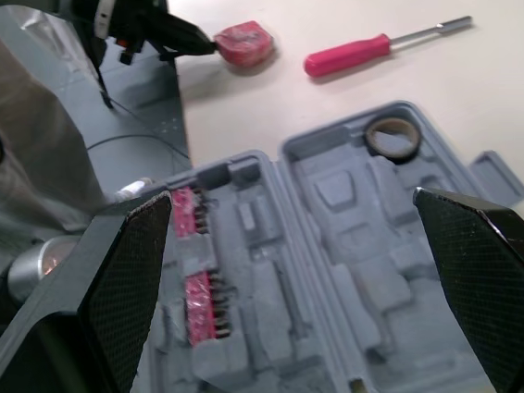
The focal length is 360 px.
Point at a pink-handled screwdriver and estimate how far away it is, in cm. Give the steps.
Location: (341, 57)
Edge pixels: (304, 68), (471, 19)
Span in pixels = sqrt((471 - 304)^2 + (68 - 19)^2) = 174 px
True span: about 17.6 cm
Distance = focal length * true span / span in pixels = 360 * 17.6 / 174 = 36.4 cm
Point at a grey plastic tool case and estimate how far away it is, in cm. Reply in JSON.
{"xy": [320, 253], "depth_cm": 24.1}
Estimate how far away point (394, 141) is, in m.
0.291
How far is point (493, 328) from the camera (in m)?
0.069
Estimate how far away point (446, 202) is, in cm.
8.6
